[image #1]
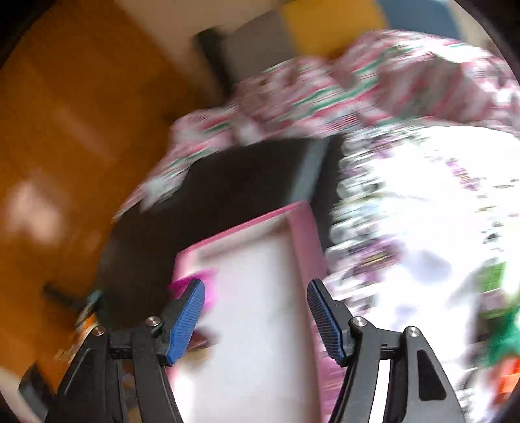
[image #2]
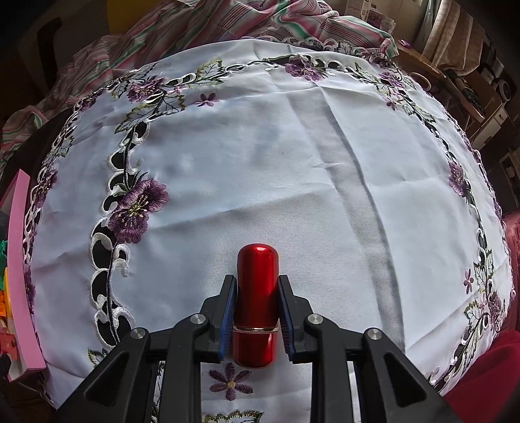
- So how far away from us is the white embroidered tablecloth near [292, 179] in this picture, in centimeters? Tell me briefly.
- 15.8 cm, roughly.
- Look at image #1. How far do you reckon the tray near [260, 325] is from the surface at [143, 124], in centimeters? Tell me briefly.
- Just about 121.7 cm.
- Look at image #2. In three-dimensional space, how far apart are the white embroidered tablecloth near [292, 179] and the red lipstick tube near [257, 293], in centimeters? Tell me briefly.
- Roughly 9.6 cm.
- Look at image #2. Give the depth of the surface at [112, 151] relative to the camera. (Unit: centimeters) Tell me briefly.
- Somewhere near 16.8 cm.
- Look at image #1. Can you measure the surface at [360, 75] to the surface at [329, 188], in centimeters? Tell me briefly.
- Around 42.4 cm, point to point.
